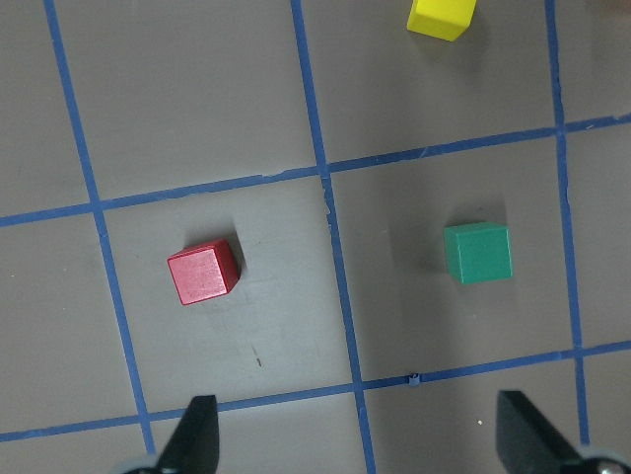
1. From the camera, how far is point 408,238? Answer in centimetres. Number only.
47.9
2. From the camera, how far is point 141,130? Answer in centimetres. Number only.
46.5
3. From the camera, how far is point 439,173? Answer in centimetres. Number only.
46.8
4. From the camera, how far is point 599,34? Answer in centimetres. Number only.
44.7
